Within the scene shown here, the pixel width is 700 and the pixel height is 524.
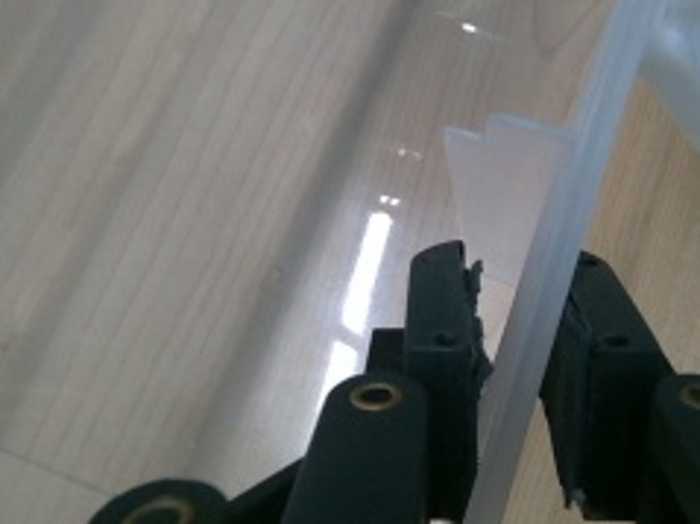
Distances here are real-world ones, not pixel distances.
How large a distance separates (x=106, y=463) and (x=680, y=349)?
0.530ft

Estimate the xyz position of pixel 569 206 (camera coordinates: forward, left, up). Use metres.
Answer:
(0.082, -0.030, 0.007)

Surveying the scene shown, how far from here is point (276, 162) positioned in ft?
0.649

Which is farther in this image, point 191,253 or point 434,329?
point 191,253

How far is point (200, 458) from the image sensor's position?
18.2 cm

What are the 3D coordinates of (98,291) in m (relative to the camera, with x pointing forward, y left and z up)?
(0.200, 0.073, -0.009)

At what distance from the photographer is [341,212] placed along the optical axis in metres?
0.190

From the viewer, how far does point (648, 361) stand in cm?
7.2

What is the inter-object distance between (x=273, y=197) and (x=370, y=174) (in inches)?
1.17

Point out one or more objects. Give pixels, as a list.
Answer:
- thin clear wall (552,291)

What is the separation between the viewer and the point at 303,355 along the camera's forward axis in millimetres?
183

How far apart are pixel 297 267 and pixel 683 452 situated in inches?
5.47

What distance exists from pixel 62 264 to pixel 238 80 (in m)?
0.077

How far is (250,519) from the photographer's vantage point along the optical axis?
0.218ft

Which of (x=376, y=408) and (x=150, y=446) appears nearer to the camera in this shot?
(x=376, y=408)

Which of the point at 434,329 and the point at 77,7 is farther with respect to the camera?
the point at 77,7

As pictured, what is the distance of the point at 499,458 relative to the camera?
0.081 metres

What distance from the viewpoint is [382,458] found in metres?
0.064
